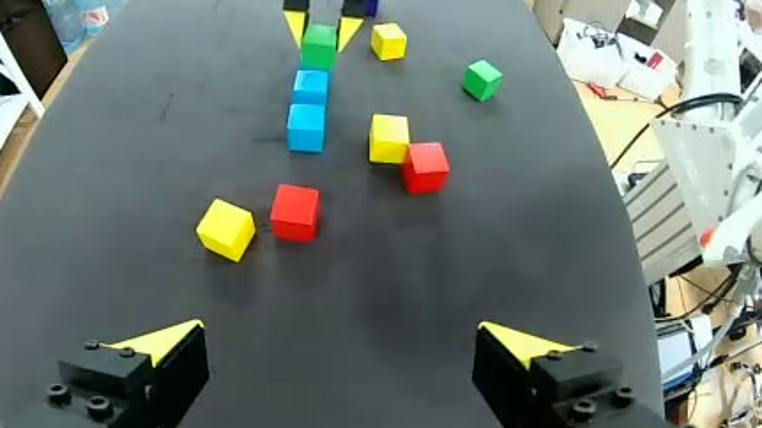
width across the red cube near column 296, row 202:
3.2 cm
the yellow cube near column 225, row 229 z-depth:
25.5 cm
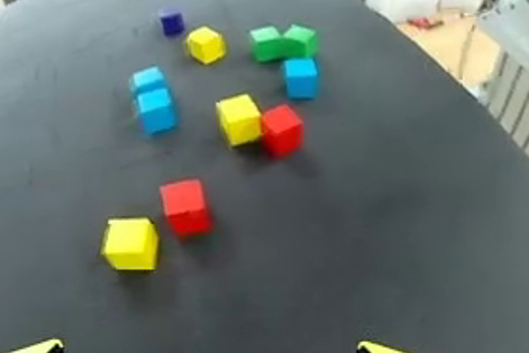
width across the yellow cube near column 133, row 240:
4.1 cm
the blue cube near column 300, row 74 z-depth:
38.5 cm
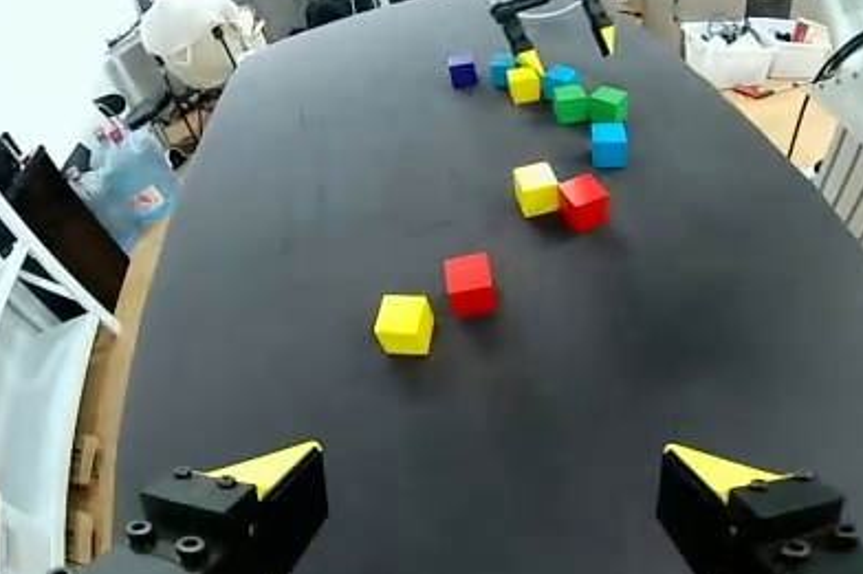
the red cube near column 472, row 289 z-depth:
31.0 cm
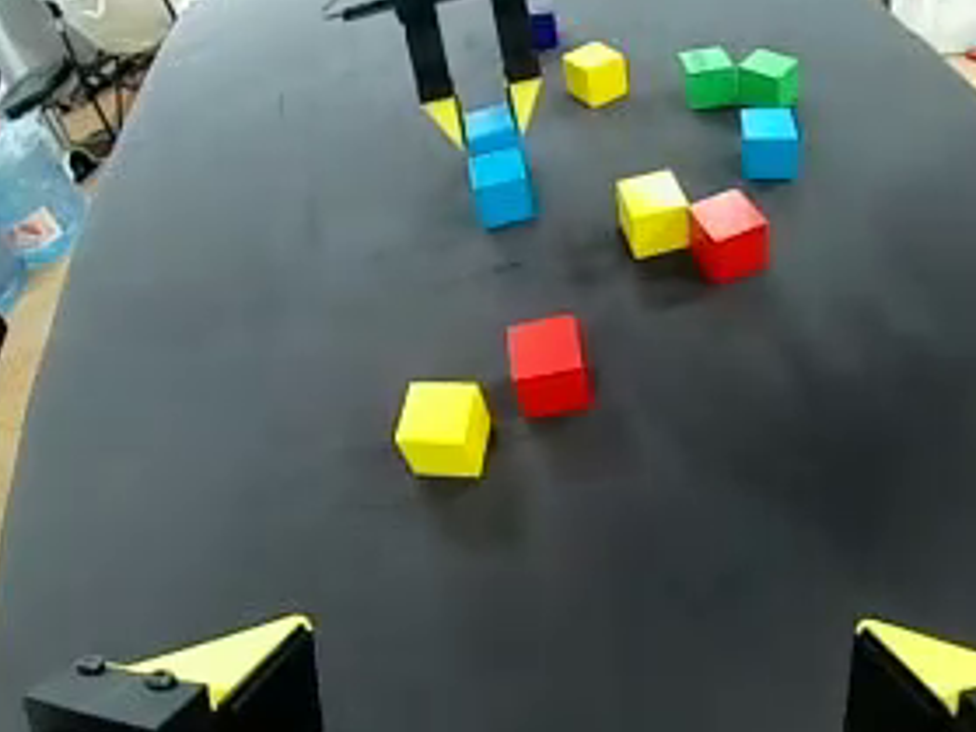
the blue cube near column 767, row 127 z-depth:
39.2 cm
